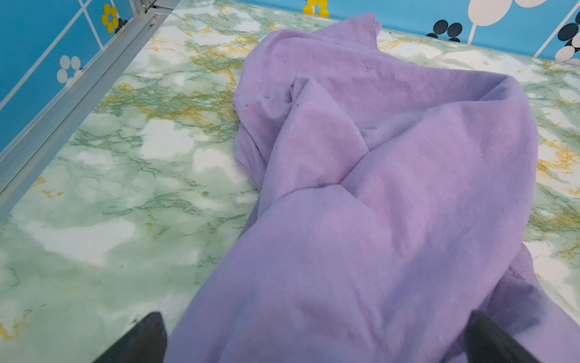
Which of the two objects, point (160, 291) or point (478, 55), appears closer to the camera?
point (160, 291)

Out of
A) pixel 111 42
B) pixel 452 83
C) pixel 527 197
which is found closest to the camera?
pixel 527 197

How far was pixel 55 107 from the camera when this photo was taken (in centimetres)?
33.2

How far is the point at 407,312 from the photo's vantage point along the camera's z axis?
0.533 ft

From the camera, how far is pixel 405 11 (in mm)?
407

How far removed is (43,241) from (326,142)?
0.626 ft

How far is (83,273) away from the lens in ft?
0.66

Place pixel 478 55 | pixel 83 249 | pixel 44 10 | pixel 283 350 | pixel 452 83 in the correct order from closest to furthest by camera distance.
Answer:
pixel 283 350 → pixel 83 249 → pixel 452 83 → pixel 44 10 → pixel 478 55

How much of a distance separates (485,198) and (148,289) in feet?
0.70

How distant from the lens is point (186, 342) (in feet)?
0.48

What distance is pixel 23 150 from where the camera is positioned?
27.9cm

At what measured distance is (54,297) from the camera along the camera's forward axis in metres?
0.19

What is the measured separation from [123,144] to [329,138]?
0.17 metres

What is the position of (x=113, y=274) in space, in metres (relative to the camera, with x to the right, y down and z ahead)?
(-0.107, 0.052, 0.202)

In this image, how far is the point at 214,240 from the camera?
21.8 cm

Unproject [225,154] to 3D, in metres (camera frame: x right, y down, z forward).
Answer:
(-0.052, -0.023, 0.259)

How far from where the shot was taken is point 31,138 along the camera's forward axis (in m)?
0.30

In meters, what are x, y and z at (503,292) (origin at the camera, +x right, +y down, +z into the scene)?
(0.130, 0.062, 0.183)

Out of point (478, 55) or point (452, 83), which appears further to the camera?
point (478, 55)

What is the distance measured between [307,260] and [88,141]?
0.20 m

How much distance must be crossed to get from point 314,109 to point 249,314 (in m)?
0.13

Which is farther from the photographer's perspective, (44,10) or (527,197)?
(44,10)

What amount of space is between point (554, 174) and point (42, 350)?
1.307 ft
